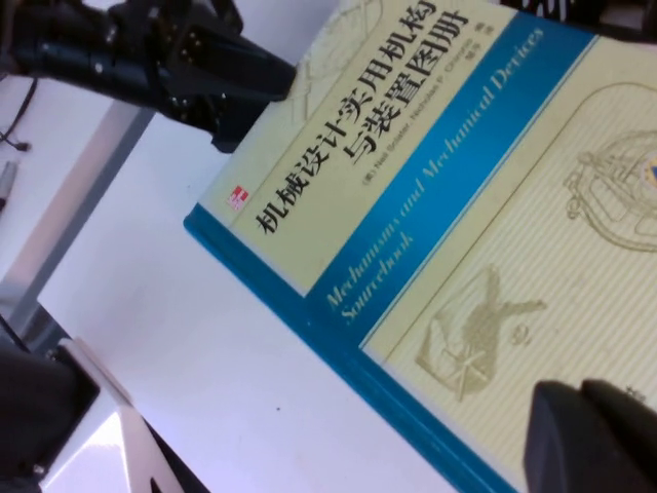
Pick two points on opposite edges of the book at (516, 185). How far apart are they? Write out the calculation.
Real size ~ 20.1 cm
Opposite edges: (337, 372), (646, 50)
Size in the image = sqrt((646 - 337)**2 + (372 - 50)**2) = 446 px
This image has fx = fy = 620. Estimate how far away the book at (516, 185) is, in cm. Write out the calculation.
Distance = focal length * real size / size in the image = 620 * 20.1 / 446 = 27.9 cm
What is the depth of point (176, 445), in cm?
49.1
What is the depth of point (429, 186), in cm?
30.6
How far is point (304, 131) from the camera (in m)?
0.360
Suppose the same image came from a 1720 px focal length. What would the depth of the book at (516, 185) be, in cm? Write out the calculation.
Distance = focal length * real size / size in the image = 1720 * 20.1 / 446 = 77.5 cm
